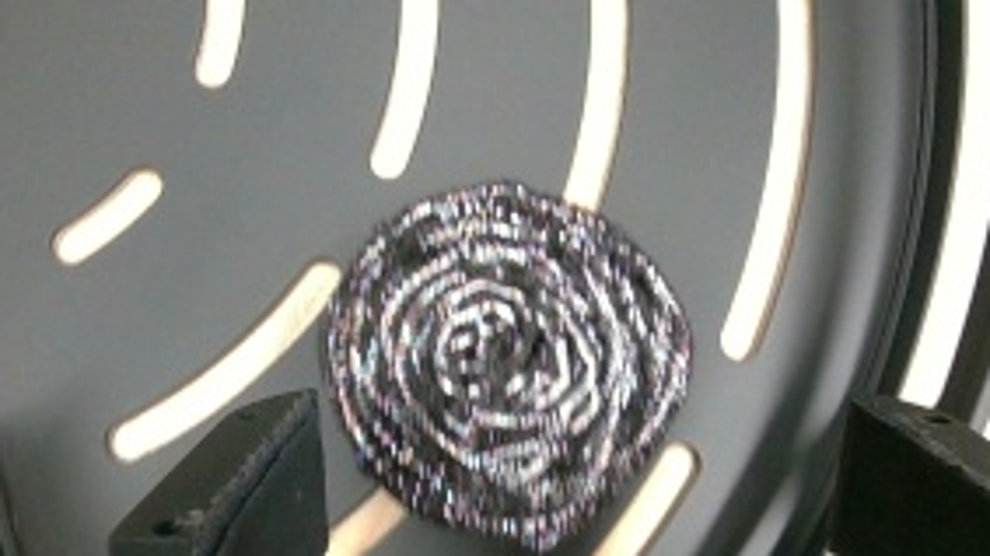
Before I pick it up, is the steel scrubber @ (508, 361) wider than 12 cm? no
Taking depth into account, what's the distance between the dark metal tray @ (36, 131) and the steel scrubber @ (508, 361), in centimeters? 11.6 cm
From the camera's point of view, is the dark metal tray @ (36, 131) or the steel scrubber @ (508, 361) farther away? the dark metal tray
